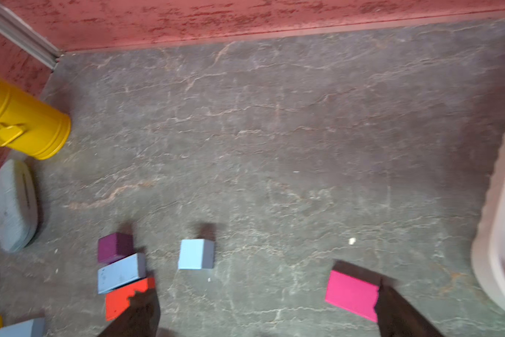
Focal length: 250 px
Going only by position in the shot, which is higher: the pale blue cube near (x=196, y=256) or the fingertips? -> In the shot, the pale blue cube near (x=196, y=256) appears higher than the fingertips.
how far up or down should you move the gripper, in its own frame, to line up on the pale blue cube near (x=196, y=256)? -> The TCP, moving up or down in gripper coordinates to center on the pale blue cube near (x=196, y=256), needs to go 4.9 inches down.
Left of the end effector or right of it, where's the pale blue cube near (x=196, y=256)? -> I'm going with left.
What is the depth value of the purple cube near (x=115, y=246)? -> It's about 12.4 inches away.
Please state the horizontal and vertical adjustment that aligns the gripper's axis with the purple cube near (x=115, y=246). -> The sideways and vertical offset from the gripper's axis to the purple cube near (x=115, y=246) is 7.5 inches left and 5.5 inches down.
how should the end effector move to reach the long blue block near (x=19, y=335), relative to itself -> Head 12.7 inches left, 9.7 inches down and 5.2 inches forward.
